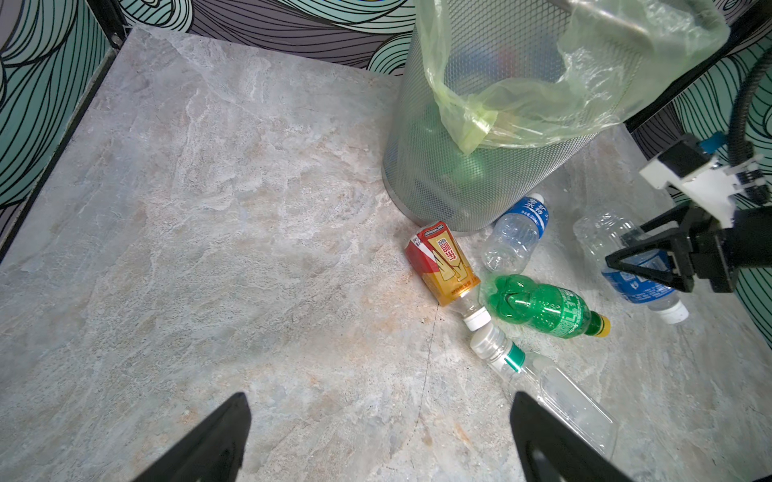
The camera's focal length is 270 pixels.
the green bottle width, estimated: 58 mm
